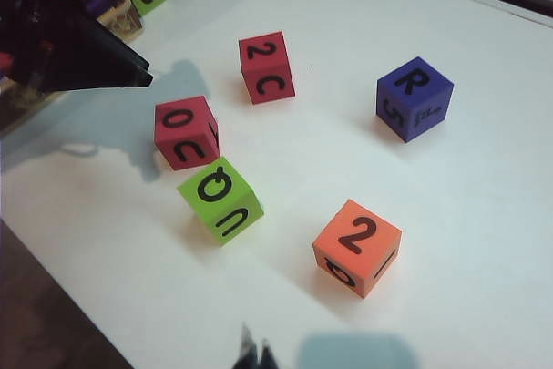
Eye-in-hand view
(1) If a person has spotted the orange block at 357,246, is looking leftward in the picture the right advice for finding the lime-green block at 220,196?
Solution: yes
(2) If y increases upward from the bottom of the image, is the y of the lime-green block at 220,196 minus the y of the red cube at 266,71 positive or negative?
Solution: negative
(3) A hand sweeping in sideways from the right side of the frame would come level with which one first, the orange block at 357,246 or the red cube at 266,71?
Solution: the orange block
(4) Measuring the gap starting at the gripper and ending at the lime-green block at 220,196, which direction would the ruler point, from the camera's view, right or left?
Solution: left
